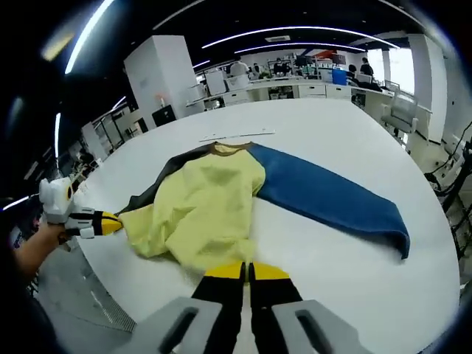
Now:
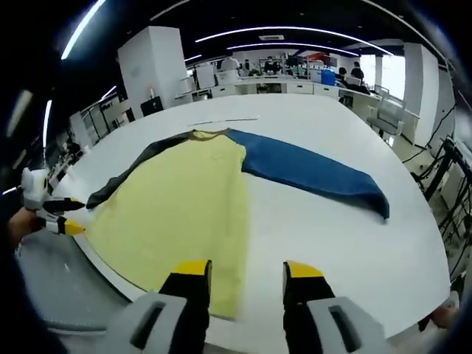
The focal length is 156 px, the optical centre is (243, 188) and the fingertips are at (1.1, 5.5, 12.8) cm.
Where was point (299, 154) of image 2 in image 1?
[319, 176]
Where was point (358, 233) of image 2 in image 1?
[375, 276]
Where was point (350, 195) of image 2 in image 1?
[372, 231]
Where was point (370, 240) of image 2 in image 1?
[386, 283]
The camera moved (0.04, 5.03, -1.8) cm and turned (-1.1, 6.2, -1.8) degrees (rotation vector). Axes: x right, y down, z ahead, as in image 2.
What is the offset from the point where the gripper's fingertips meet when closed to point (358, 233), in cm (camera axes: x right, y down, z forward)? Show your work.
Match in image 1: (375, 276)
Lens distortion: too large to triangulate
Depth ≈ 16.0 cm
Right of the camera ≈ 15.2 cm
Down from the camera ≈ 6.0 cm
Offset = (right, down, depth) - fingertips = (15.2, 6.0, 16.0) - (1.1, 5.5, 12.8) = (14.1, 0.5, 3.2) cm
Would the fingertips close on that exact spot? no
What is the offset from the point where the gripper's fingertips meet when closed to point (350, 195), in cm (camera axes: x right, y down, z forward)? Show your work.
Match in image 1: (372, 231)
Lens distortion: too large to triangulate
Depth ≈ 20.2 cm
Right of the camera ≈ 16.7 cm
Down from the camera ≈ 1.0 cm
Offset = (right, down, depth) - fingertips = (16.7, 1.0, 20.2) - (1.1, 5.5, 12.8) = (15.6, -4.5, 7.4) cm
Would the fingertips close on that exact spot? no
